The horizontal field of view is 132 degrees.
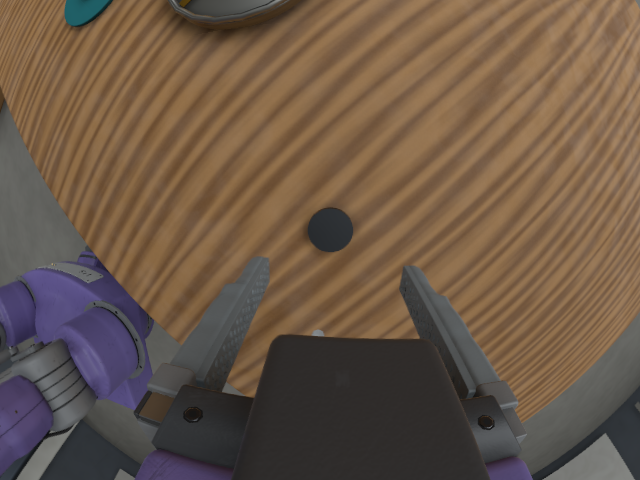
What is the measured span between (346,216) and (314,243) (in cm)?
4.1

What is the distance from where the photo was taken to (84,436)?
6.237 feet

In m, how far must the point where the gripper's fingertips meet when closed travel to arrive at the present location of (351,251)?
0.115

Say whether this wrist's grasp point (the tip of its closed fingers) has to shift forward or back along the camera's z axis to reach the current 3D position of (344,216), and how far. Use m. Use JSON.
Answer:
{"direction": "forward", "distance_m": 0.095}

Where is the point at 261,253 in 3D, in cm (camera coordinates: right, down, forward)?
(-6.1, 1.4, 28.4)

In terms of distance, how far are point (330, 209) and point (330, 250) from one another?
4.1 centimetres

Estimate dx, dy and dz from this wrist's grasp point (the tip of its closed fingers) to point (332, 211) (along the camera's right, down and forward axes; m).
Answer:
(0.002, -0.048, 0.094)

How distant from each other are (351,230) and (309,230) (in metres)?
0.040

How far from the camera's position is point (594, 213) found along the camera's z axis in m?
0.248

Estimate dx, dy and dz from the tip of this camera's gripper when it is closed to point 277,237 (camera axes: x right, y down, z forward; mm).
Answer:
(-52, -23, 111)

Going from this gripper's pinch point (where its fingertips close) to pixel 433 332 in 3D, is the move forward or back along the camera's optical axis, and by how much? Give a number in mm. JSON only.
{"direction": "back", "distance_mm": 61}

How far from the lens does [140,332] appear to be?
48.8cm

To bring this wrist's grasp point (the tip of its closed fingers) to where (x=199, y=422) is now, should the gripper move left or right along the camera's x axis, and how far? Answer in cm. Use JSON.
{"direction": "left", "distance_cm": 3.6}

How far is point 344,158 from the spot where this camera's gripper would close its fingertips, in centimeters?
12.8

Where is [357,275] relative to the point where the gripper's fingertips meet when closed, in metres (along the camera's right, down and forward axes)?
(0.030, 0.016, 0.120)

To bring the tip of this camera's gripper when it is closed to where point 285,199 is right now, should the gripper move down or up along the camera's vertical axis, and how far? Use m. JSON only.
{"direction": "up", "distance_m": 0.060}

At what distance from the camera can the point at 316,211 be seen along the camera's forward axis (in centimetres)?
26.8

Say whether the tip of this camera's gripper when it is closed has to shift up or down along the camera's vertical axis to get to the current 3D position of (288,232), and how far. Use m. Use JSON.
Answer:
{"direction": "up", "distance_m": 0.028}

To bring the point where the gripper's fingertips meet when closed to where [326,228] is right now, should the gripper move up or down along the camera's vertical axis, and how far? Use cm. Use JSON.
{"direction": "up", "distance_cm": 3.2}

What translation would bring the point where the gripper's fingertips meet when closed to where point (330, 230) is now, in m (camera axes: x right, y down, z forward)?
(0.001, -0.030, 0.100)
